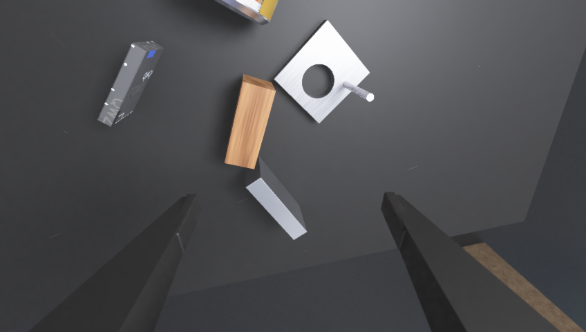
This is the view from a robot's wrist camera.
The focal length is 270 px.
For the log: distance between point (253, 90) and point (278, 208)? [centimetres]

11.8

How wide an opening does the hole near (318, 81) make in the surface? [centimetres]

3.3

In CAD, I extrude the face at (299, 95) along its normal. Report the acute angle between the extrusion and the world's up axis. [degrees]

0

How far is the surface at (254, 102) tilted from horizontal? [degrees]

0

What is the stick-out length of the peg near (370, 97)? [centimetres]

6.1

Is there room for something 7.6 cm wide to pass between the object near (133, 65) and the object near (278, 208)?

yep

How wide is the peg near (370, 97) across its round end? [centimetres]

0.6

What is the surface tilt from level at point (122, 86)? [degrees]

0

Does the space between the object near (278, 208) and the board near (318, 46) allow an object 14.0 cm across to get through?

nope

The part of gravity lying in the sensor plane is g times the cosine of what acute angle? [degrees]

62

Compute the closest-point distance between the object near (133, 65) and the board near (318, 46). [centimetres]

10.0

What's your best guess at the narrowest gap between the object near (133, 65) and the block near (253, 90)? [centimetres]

7.2

